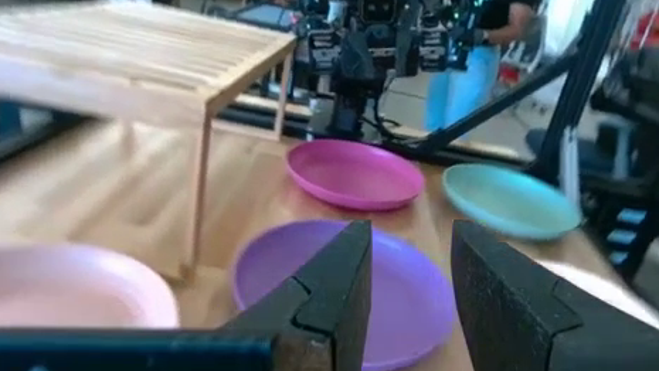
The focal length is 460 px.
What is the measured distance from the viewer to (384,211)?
0.601m

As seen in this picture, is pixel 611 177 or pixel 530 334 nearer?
pixel 530 334

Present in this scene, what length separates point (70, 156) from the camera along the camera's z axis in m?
0.594

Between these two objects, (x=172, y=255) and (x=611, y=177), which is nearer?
(x=172, y=255)

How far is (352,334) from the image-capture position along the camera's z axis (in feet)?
0.235

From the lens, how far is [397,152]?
30.94 inches

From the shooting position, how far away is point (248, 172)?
639 mm

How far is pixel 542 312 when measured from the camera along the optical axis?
6.2 centimetres

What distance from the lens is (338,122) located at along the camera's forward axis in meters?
0.782

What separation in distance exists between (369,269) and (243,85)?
380 mm

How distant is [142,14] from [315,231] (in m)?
0.368

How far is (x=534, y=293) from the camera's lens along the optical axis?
6.8 cm

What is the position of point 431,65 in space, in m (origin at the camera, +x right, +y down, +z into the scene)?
(0.138, -0.162, 0.602)

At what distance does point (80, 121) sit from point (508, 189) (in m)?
0.650

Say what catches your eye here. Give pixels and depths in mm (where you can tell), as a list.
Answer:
- person [486,0]
- purple plate [406,296]: 443 mm

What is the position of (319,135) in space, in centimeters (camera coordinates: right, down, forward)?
(-1.5, -8.3, 76.1)

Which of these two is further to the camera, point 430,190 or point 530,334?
point 430,190

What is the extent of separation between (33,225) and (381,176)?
0.431 metres
